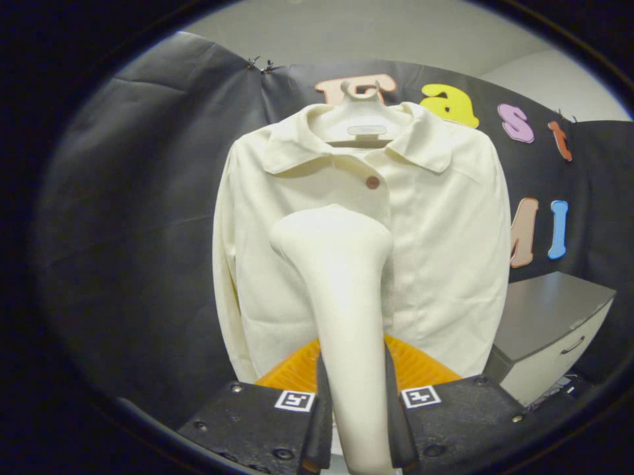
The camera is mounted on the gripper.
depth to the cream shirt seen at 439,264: 0.22 meters
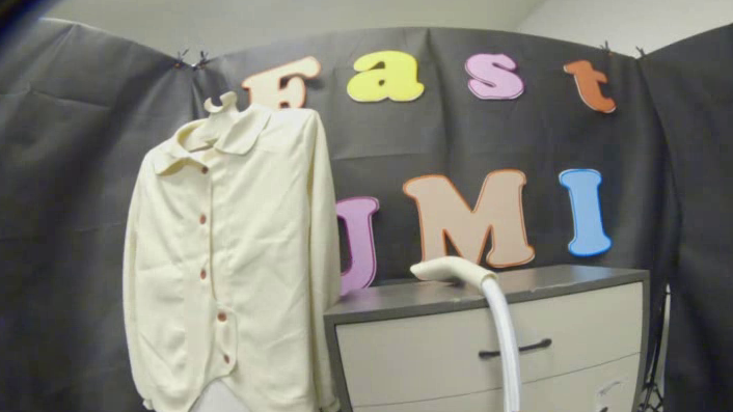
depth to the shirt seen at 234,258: 0.52 meters
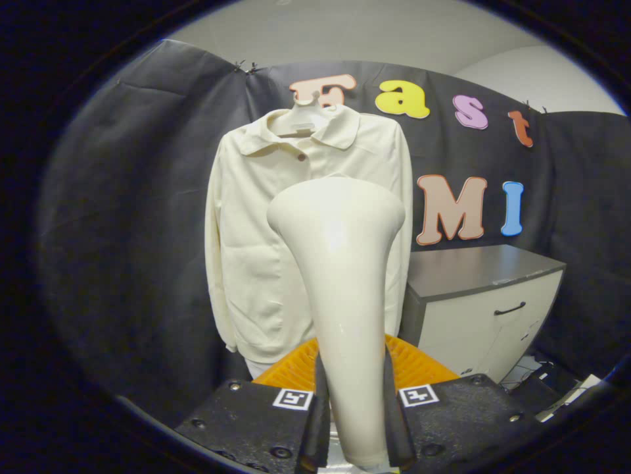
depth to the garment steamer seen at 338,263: 0.11 meters
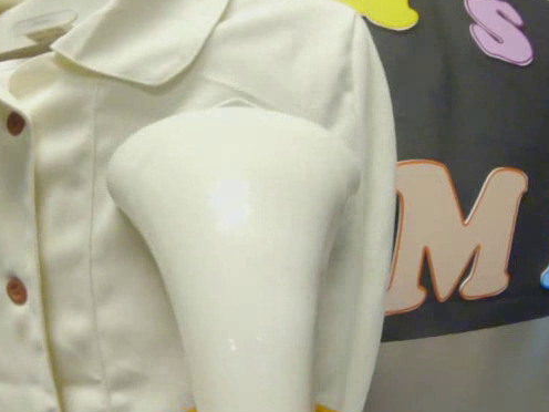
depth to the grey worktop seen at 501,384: 0.32 meters
